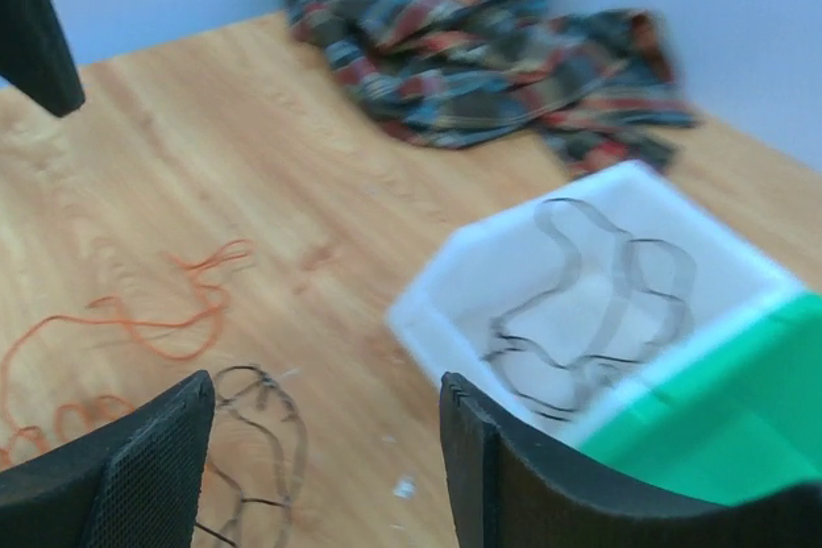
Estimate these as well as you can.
- left or right from the fingertips to the white plastic bin at (625,249): Right
- the white plastic bin at (625,249) depth estimate: 36.7 centimetres
- measured fingertip distance to the plaid cloth at (461,71): 43.5 centimetres
- lateral correction for the green plastic bin at (784,414): Right
- the green plastic bin at (784,414) axial distance ahead of gripper: 8.0 centimetres
